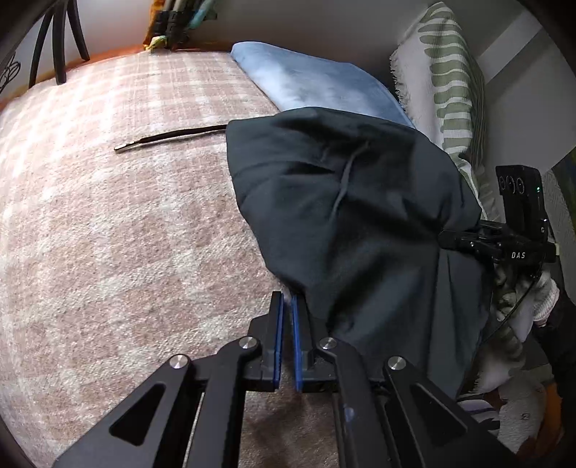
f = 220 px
Tell me the distance from the camera to the pink-beige plaid blanket located at column 107, row 230. -> 0.10 m, roughly.
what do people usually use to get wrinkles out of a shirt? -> an iron or a steamer
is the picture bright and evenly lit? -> not really, the light is fairly soft and the right side and lower part look darker.
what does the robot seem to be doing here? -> handling or folding laundry
From the camera, how far is the black drawstring located at column 170, row 134? -> That's 0.15 m.
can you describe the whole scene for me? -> a black gripper reaches in over a surface covered with a pinkish beige plaid cloth, where a dark grey garment is bunched up on the right side. a light blue cloth lies behind it, and a green and white striped fabric sits further back. another black device is visible at the right edge, near a gloved hand.
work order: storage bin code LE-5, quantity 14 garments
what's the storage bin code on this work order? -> the storage bin code is LE-5.
